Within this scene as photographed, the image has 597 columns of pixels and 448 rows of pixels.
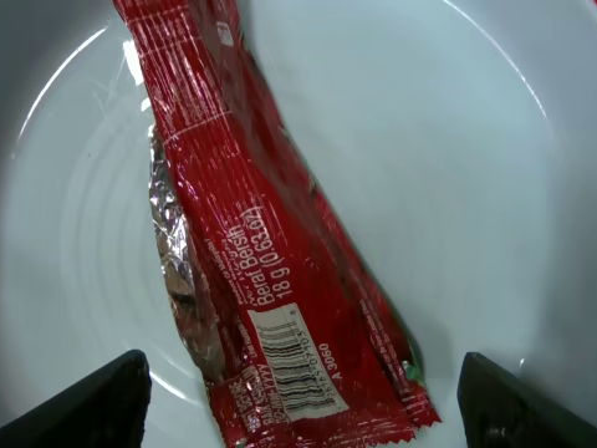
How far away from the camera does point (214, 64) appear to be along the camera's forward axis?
91mm

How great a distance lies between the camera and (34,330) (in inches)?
4.66

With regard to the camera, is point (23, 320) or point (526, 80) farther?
point (23, 320)

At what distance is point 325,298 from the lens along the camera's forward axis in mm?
94

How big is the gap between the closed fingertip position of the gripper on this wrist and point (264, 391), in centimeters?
1.2

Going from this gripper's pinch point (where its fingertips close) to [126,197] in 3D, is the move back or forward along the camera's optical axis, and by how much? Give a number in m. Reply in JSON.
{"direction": "forward", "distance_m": 0.018}

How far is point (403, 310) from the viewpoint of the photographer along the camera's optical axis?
10.2 cm

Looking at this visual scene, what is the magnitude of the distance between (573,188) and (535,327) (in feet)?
0.107

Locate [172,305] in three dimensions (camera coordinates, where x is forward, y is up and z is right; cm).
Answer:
(9.9, -2.0, -3.1)

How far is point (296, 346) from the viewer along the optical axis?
0.095m

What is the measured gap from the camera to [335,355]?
0.096 metres

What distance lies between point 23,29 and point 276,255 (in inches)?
3.45

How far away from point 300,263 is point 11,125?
90 millimetres

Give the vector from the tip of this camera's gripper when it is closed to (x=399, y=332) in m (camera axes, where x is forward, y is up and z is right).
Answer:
(0.006, 0.007, 0.024)

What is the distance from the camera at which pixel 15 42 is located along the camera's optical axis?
0.341 feet

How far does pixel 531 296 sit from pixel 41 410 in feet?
0.328

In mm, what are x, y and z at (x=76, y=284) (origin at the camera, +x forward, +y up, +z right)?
(116, -17, -64)

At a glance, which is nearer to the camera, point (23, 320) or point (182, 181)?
point (182, 181)

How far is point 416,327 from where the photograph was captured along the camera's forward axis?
10.1 cm

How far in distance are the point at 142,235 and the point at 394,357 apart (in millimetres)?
75

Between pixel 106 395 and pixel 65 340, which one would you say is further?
pixel 65 340

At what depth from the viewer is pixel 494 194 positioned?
94mm

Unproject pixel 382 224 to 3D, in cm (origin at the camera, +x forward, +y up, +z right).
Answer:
(10.2, 0.0, 2.1)

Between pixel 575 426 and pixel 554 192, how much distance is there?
0.160 ft

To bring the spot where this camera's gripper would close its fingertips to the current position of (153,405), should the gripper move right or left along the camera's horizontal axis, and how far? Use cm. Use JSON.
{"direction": "left", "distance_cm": 4.2}
